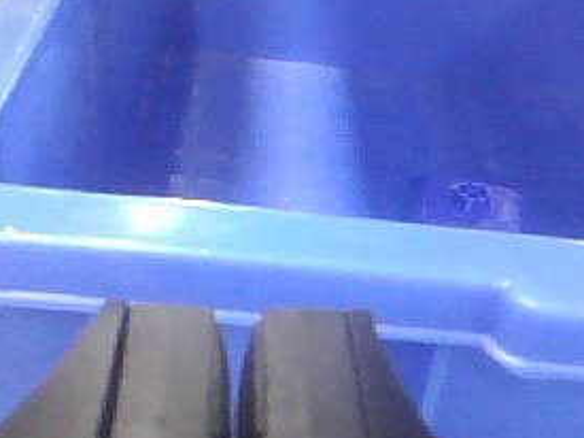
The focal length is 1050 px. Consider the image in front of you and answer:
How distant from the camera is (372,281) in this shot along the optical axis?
19.3 cm

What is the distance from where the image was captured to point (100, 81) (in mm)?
363

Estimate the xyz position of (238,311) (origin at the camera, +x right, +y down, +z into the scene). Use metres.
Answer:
(-0.010, 0.017, 0.196)

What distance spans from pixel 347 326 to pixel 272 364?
1.3 cm

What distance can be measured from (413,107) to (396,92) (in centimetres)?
1.9

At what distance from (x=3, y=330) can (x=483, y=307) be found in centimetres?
9.0

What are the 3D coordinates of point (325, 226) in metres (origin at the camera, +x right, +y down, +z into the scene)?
(0.006, 0.001, 0.202)

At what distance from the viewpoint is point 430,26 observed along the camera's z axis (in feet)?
2.114

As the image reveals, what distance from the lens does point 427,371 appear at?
0.206 meters

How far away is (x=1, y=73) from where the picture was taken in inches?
9.24

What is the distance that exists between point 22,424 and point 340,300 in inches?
4.24

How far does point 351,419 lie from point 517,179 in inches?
19.07

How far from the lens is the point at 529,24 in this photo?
645mm

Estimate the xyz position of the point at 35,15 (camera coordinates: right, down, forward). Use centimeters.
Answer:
(-6.6, -5.2, 26.3)

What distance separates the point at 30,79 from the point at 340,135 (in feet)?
1.141

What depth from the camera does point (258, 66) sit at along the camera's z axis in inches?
25.39

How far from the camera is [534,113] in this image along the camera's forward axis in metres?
0.637

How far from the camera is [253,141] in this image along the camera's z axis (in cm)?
56.8
